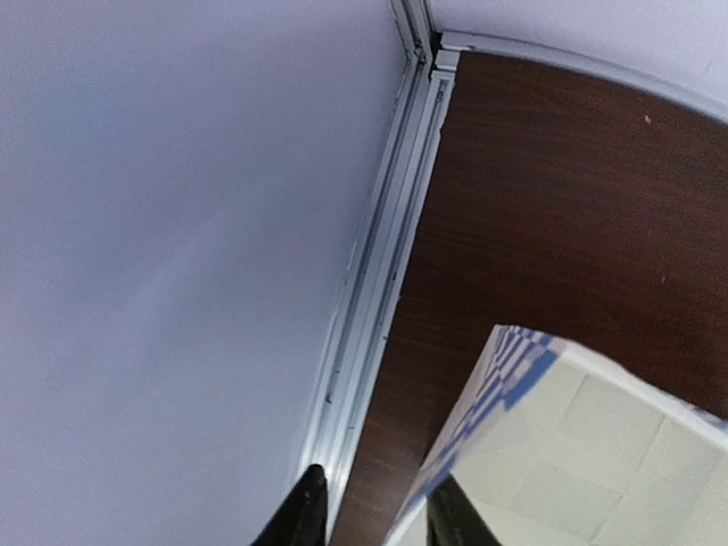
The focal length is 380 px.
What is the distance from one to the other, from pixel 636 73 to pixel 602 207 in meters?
0.17

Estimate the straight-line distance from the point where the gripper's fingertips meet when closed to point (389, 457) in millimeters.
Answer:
262

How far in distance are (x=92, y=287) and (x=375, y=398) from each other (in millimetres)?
268

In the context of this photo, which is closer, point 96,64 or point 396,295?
point 96,64

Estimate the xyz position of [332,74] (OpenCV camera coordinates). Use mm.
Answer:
(-31, -152, 250)

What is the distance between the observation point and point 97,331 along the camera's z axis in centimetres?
12.2

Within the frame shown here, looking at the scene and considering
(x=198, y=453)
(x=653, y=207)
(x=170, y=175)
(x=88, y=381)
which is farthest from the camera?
(x=653, y=207)

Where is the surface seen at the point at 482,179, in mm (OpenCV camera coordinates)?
(98, -95, 330)

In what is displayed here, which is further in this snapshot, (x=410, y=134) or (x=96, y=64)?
(x=410, y=134)

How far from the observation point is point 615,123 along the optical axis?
299mm

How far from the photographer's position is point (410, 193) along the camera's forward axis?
349 mm

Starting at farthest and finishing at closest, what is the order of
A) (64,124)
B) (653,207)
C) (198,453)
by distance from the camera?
(653,207) > (198,453) > (64,124)

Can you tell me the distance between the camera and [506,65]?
33.1 cm

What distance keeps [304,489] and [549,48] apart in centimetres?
43.3

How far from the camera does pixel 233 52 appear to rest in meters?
0.15

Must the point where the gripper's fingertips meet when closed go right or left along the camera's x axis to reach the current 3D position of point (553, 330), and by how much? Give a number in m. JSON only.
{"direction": "right", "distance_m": 0.153}

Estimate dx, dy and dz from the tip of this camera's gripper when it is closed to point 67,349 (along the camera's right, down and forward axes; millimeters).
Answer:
(-115, -28, 16)

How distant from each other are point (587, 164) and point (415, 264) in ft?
0.62

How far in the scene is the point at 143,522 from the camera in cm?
15.5

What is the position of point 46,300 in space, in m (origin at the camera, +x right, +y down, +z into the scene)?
(-0.112, 0.006, 0.098)

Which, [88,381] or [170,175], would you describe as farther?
[170,175]

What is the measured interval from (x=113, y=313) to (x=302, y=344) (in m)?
0.19

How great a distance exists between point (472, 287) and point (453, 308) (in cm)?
2.5

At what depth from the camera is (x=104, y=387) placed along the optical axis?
0.422 feet

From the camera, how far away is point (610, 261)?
0.964 ft

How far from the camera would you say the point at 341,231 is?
1.085 feet

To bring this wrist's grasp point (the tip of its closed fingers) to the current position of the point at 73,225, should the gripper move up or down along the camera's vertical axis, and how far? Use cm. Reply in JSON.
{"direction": "up", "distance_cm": 7.3}
